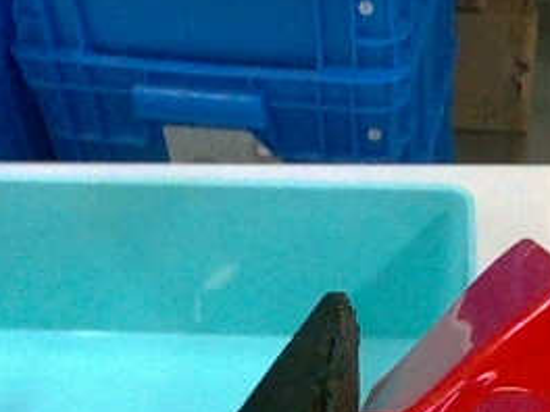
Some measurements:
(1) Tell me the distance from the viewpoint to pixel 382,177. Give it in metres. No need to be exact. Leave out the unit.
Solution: 0.60
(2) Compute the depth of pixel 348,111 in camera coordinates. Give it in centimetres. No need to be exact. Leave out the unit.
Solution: 65
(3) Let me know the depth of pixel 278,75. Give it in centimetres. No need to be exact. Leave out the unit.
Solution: 64
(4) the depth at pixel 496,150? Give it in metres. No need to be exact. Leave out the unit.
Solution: 1.12
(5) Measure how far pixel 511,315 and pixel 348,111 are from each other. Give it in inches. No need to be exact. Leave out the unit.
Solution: 22
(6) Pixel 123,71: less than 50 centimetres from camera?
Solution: No.
